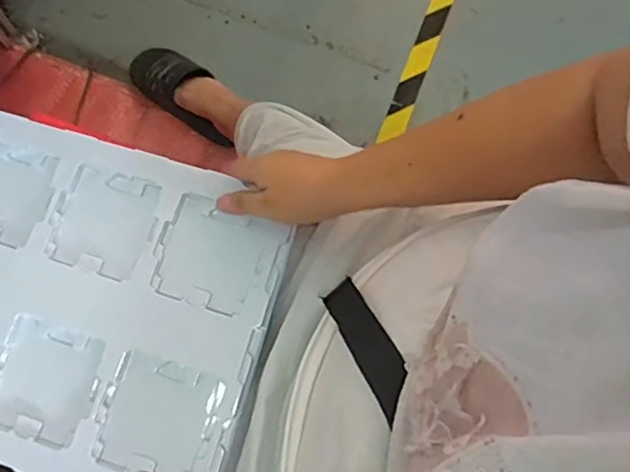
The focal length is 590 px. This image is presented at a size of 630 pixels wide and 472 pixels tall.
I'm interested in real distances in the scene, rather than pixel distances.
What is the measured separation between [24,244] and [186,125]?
2.014ft

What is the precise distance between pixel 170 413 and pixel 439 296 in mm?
261

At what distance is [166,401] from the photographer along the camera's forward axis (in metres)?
0.494

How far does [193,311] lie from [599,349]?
0.362 m

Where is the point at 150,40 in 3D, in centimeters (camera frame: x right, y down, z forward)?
(-32.1, -38.2, 110.8)

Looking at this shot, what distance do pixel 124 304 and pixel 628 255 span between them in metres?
0.404

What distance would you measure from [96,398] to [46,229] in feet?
0.499

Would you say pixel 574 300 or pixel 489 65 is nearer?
pixel 574 300

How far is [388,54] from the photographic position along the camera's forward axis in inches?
45.62

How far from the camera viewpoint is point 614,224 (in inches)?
8.01

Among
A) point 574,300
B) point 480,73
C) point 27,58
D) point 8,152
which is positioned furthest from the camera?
point 480,73

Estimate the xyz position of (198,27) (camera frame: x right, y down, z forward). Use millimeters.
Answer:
(-230, -412, 1126)

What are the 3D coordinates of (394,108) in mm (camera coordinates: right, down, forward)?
(149, -246, 1131)

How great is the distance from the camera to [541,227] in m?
0.240

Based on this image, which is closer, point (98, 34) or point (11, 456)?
point (11, 456)

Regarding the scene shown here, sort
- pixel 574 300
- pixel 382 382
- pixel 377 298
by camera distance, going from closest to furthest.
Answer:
pixel 574 300, pixel 382 382, pixel 377 298

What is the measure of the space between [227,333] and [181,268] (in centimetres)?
6.9

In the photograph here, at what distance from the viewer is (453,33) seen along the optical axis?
120.7 cm

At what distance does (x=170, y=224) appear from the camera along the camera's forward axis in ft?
1.689

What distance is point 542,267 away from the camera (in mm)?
228

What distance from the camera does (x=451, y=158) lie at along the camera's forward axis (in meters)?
0.400

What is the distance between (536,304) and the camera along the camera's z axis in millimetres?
222

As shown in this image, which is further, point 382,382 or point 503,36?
point 503,36
